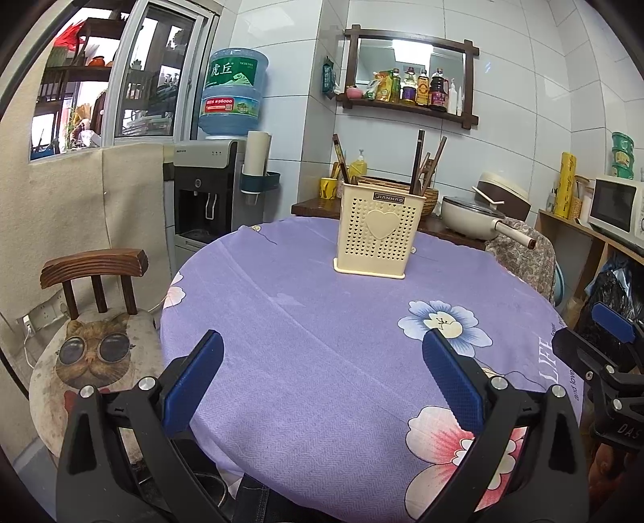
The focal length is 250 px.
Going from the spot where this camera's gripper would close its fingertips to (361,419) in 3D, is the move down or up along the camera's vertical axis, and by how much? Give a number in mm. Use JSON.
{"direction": "down", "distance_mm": 96}

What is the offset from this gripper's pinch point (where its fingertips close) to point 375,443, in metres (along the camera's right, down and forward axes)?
(0.041, 0.107, 0.019)

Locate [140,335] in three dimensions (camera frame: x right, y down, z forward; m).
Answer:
(-0.321, 0.133, 0.336)

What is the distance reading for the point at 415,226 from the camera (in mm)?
399

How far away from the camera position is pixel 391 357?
0.246m

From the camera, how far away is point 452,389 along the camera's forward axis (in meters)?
0.077

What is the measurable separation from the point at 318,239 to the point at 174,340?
1.344 ft

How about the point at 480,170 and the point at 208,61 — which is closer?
the point at 208,61

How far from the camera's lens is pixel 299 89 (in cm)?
86.6

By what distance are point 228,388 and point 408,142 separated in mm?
1338

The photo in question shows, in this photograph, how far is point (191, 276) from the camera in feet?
1.159

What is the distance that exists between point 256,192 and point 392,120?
84.1 cm

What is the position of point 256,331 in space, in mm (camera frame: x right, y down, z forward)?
(-74, 81, 263)

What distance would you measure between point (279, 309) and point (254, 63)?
95.4 cm

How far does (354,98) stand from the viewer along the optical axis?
3.552 feet

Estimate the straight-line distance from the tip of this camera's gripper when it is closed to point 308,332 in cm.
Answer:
15.2

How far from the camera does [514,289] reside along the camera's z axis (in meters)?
0.412

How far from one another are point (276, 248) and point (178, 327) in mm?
285

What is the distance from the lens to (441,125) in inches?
41.91

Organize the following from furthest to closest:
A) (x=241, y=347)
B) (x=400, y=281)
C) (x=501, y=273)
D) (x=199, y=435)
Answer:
(x=501, y=273), (x=400, y=281), (x=241, y=347), (x=199, y=435)

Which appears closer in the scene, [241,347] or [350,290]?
[241,347]

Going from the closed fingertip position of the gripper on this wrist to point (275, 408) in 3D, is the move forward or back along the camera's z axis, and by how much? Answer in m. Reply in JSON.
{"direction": "forward", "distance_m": 0.044}

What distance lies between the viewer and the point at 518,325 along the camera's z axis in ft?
0.976

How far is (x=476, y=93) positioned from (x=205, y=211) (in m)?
1.489

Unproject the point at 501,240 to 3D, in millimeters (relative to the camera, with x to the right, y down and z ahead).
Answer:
(693, -74, 772)

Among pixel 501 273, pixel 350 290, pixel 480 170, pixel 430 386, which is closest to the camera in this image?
pixel 430 386
